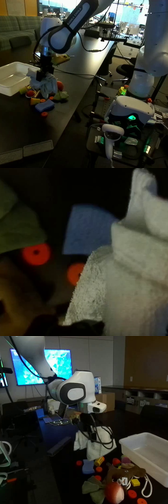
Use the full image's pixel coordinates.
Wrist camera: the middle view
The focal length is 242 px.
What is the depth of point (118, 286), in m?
0.123
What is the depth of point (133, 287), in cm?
11.7
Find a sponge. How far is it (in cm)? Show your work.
Position in the image: (87, 229)
Endpoints: (84, 254), (96, 206)
Size in the image = sqrt((96 - 84)**2 + (254 - 206)**2) = 49 px
Physical size ~ 6.6 cm
Distance from the camera = focal length * physical size / size in the image = 242 * 6.6 / 49 = 32.6 cm
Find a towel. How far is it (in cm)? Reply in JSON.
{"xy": [162, 268], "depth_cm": 11.1}
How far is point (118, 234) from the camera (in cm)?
12.6
